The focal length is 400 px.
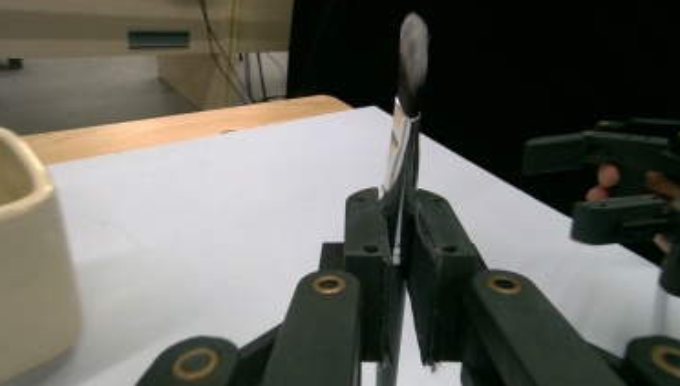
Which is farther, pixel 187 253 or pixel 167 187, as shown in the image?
pixel 167 187

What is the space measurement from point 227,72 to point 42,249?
1609 mm

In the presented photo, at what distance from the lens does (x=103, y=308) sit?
0.257 m

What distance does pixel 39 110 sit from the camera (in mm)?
1539

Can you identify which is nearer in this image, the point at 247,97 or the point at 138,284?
the point at 138,284

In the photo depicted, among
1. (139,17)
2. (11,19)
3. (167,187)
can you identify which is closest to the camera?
(167,187)

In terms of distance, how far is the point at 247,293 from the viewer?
0.954 ft

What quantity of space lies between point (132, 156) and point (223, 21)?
132.6 cm

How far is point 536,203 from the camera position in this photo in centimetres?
50.3

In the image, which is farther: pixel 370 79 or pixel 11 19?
pixel 370 79

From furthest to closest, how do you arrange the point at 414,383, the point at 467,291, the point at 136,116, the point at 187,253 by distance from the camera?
the point at 136,116
the point at 187,253
the point at 414,383
the point at 467,291

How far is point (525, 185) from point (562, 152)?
91.2 centimetres

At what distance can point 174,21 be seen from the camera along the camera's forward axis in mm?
1411

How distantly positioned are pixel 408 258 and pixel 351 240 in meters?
0.019

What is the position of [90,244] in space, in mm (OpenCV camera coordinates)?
(-184, 38, 297)

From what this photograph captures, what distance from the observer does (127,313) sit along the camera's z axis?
257 mm

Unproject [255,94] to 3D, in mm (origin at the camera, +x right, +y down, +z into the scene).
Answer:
(-415, -485, 1972)

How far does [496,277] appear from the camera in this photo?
6.9 cm

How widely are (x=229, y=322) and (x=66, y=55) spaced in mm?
1345

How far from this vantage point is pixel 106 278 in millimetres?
276

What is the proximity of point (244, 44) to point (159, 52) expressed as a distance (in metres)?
0.352

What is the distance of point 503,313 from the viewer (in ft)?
0.196

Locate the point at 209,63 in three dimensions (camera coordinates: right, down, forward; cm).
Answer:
(-55.0, -54.7, 169.8)
